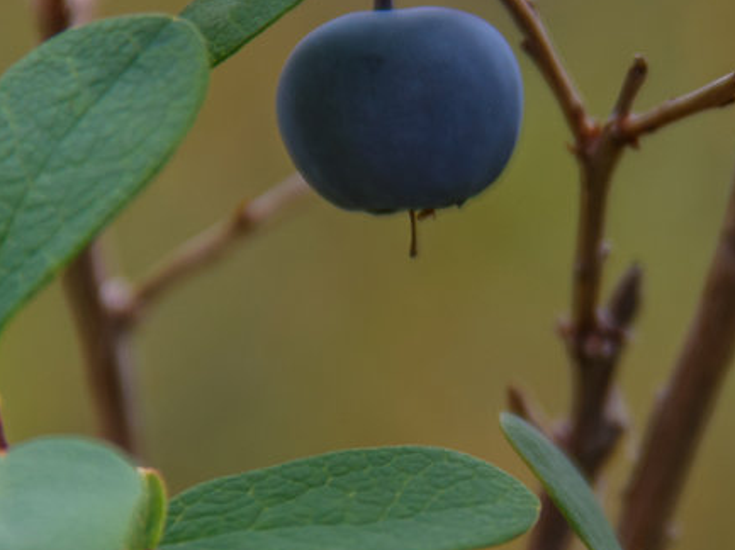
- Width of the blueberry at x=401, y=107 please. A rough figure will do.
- 10 mm.
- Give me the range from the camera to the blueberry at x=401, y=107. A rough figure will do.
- 97 mm.
